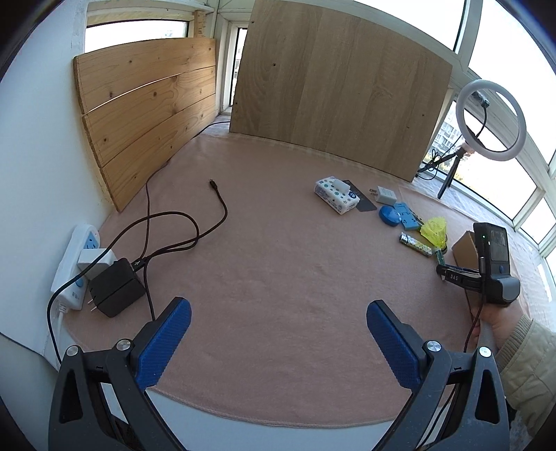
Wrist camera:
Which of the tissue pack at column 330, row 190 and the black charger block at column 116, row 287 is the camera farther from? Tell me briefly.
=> It would be the tissue pack.
